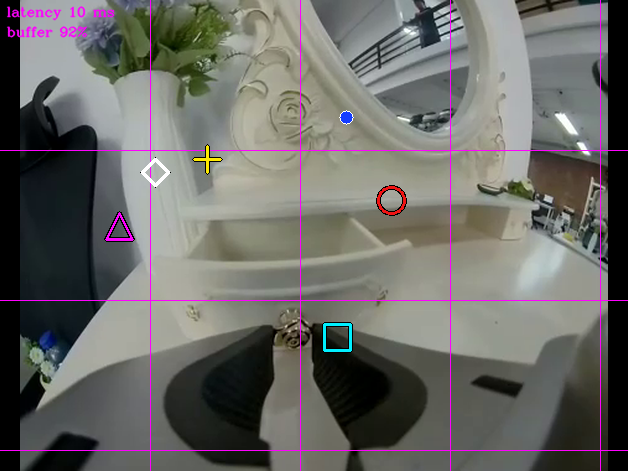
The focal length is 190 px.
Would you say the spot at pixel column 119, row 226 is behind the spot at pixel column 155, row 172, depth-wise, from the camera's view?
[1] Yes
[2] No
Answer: 1
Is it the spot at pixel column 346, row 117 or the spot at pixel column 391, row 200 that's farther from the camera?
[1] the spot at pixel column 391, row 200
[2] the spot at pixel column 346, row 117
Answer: 2
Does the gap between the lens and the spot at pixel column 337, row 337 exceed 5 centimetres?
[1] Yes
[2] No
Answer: 1
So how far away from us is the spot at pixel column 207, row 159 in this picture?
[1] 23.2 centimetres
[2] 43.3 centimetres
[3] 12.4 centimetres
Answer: 1
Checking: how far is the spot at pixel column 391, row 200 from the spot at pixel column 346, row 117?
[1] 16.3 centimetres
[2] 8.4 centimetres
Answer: 1
